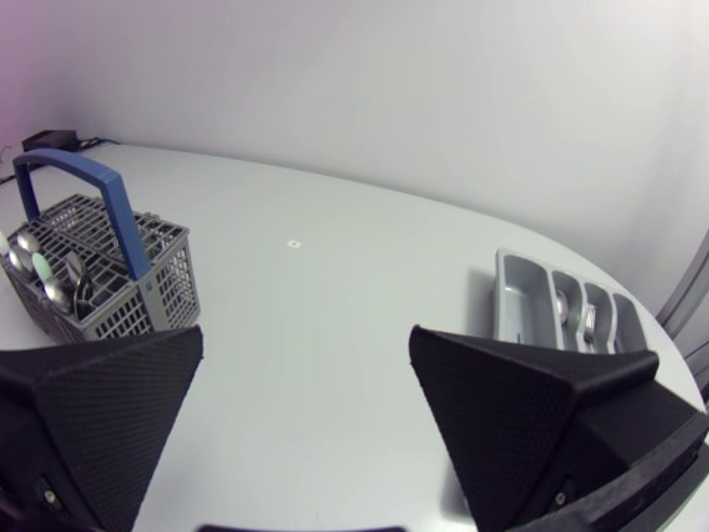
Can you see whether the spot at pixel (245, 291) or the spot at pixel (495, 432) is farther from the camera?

The spot at pixel (245, 291).

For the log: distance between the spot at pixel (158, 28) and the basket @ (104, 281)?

Roughly 0.72m.

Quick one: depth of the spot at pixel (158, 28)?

Roughly 0.56m.

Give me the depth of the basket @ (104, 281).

Roughly 0.23m.

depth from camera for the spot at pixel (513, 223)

Roughly 0.69m.

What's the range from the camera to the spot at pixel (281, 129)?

Roughly 0.68m.

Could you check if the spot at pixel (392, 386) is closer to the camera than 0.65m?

Yes.

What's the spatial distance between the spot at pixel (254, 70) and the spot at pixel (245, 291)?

Roughly 0.50m.

